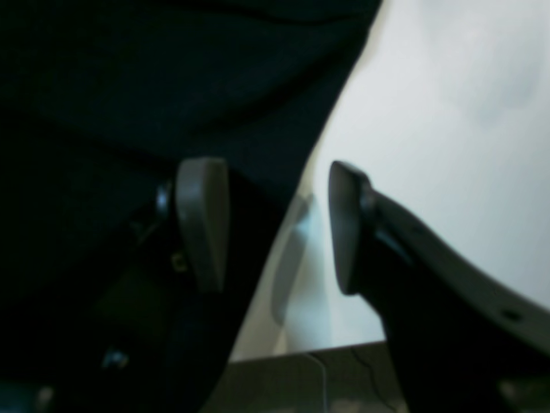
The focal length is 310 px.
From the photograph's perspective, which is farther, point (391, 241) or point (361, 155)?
point (361, 155)

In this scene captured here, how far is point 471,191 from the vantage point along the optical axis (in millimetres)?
139

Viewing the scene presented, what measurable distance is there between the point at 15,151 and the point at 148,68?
2.12 inches

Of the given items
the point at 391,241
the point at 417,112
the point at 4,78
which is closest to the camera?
the point at 391,241

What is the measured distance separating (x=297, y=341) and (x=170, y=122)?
9.6 centimetres

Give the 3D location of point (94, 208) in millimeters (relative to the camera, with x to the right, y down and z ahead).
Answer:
(-64, 1, 112)

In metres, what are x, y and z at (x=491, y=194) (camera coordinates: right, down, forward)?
(0.098, -0.005, 0.141)

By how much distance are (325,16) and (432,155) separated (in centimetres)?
7.4

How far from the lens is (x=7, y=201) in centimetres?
10.7

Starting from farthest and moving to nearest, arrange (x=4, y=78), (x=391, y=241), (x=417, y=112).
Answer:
(x=417, y=112) → (x=4, y=78) → (x=391, y=241)

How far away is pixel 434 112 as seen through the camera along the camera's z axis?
0.137 metres

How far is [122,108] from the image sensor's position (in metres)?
0.114

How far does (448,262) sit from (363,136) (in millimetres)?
77

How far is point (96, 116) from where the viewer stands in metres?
0.112

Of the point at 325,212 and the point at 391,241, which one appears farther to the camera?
the point at 325,212

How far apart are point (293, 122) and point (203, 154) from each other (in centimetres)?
3.7

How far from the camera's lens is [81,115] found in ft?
0.364

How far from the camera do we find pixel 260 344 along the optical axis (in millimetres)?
120

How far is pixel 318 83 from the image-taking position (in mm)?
126

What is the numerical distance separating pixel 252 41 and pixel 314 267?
9.2cm

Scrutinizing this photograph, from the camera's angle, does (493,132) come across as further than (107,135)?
Yes

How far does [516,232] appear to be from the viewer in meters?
0.143

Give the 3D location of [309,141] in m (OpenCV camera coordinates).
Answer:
(0.014, -0.025, 0.125)
